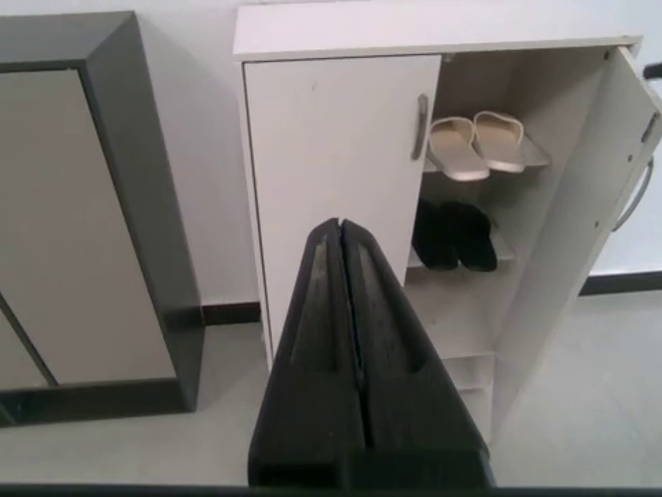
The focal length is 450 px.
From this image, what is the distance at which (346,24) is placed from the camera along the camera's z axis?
1.951 feet

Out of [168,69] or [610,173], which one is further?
[168,69]

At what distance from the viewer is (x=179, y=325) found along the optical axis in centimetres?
83.8

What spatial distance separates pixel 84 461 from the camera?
2.786 feet

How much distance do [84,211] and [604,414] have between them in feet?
3.391

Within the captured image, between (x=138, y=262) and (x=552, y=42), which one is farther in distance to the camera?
(x=138, y=262)

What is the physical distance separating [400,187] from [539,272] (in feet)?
0.945

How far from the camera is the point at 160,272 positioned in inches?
28.79

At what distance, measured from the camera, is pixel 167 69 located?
73.3 cm

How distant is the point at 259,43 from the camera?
0.518 metres

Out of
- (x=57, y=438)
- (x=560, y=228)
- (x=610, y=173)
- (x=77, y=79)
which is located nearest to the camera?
(x=77, y=79)

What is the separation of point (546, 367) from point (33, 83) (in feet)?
3.482

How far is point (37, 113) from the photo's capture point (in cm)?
49.7

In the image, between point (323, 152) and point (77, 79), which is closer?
point (77, 79)

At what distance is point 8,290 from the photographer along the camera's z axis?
0.655m

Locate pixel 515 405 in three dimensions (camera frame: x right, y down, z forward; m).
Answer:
(0.323, 0.277, 0.834)

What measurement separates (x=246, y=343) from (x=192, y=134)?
0.491 meters

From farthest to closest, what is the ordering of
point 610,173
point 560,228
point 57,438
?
1. point 57,438
2. point 560,228
3. point 610,173

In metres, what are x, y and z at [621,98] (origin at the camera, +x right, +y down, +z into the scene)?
(0.328, -0.170, 0.548)

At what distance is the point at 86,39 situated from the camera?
0.534 meters

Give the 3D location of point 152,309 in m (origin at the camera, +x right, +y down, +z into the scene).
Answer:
(-0.285, 0.097, 0.713)

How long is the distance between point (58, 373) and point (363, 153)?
0.655 metres

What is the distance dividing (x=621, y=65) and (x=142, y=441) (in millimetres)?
974
